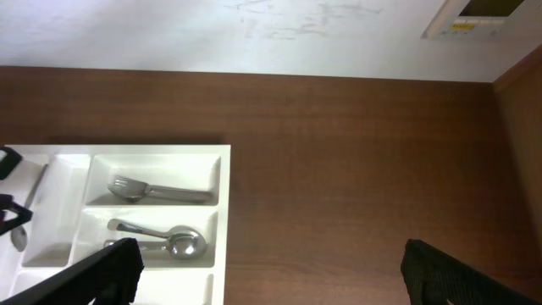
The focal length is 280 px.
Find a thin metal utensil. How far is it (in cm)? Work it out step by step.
Pixel: (132, 190)
Edge pixels: (107, 186), (202, 203)
Apparent size = sqrt((202 - 107)**2 + (203 - 186)**2) = 97 px
True size ~ 18.9 cm
Distance = focal length * true size / apparent size = 280 * 18.9 / 97 = 54.6 cm
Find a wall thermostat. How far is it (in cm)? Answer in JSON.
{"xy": [467, 18], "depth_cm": 46.4}
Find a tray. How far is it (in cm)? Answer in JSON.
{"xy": [74, 207], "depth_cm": 53.0}
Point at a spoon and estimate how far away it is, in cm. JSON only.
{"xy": [185, 244], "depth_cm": 49.8}
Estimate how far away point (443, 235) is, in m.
0.518
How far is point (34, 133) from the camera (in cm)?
58.8
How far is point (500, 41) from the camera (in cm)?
52.3
